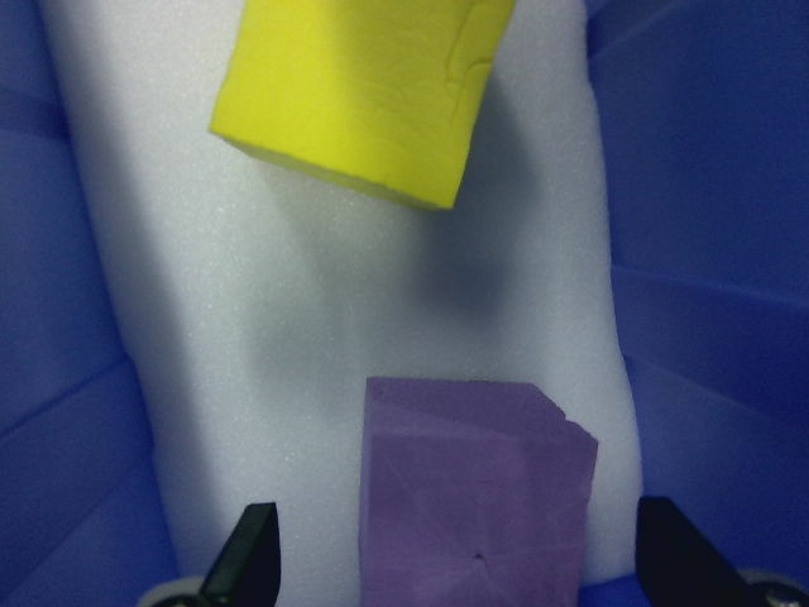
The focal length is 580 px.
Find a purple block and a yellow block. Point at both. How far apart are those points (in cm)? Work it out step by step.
Purple block: pixel (474, 495), depth ≈ 15.1 cm
Yellow block: pixel (360, 95), depth ≈ 13.3 cm
Difference in the image plane ≈ 10.0 cm
Depth difference = 15.1 - 13.3 = 1.8 cm
Total distance = √(difference in the image plane² + depth difference²) = √(10.0² + 1.8²) = 10.2 cm
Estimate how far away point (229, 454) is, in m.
0.203
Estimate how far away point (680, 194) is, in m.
0.162
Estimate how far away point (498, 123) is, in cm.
19.8
